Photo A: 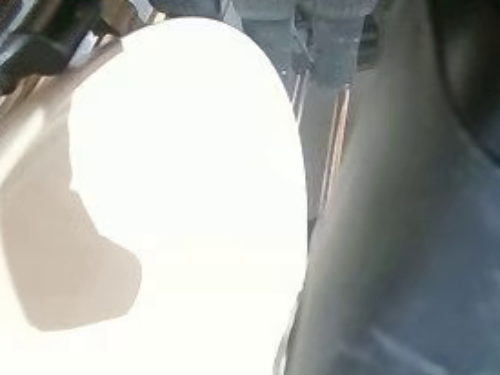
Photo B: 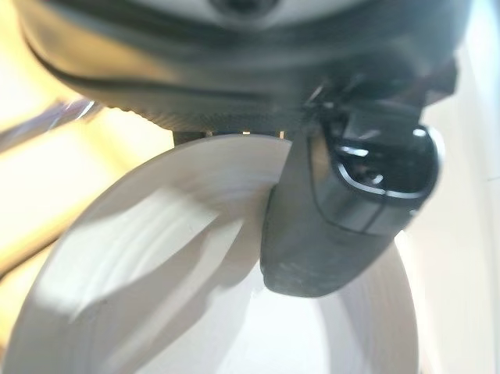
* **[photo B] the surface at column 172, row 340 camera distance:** 13.4 centimetres
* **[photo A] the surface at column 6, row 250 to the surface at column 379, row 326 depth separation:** 6.8 centimetres
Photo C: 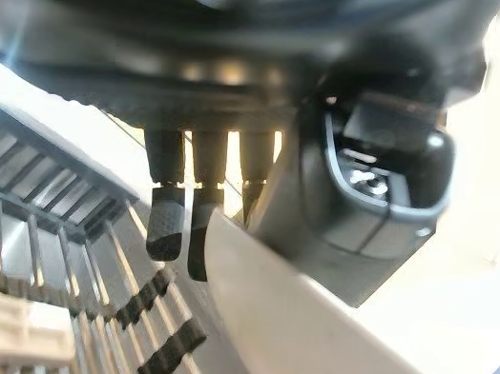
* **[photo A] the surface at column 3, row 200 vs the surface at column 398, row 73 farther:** The surface at column 3, row 200
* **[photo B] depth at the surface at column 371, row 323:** 12.6 centimetres
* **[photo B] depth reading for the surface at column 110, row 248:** 11.1 centimetres
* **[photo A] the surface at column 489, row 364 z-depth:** 5.6 centimetres
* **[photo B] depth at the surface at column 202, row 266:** 14.0 centimetres
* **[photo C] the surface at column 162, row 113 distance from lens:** 7.3 centimetres
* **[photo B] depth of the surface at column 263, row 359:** 13.1 centimetres
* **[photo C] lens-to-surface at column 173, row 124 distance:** 8.2 centimetres
